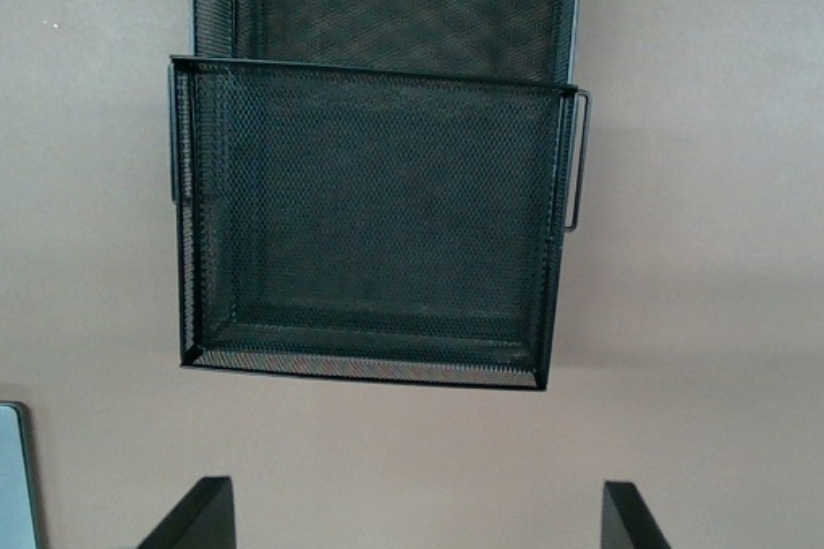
the basket at [376, 107] separation from fingertips: 16.1 inches.
